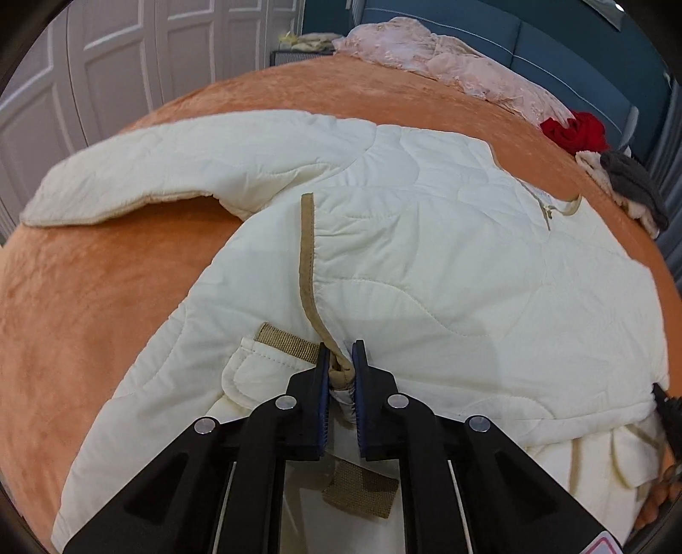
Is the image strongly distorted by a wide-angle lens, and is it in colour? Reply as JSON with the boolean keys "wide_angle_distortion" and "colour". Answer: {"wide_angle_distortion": true, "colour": true}
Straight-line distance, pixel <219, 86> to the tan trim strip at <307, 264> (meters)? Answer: The vector from pixel <219, 86> to the tan trim strip at <307, 264> has a length of 0.579 meters.
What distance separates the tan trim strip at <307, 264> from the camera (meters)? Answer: In this image, the depth of the tan trim strip at <307, 264> is roughly 0.121 meters.
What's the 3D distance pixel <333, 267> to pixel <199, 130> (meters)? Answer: Measured point to point, pixel <333, 267> and pixel <199, 130> are 0.237 meters apart.
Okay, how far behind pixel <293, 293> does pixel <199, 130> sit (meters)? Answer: Pixel <199, 130> is more remote from the camera than pixel <293, 293> by 0.097 meters.
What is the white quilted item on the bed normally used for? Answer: Wearing to keep warm
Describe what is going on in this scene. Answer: A black gripper is pinching the edge of a quilted, cream-coloured garment with tan trim, which is spread over an orange bed cover. More fabric and clothing lie towards the far end of the bed, near a blue headboard. Pale panelled doors stand to the left, and part of another black gripper shows at the right edge.
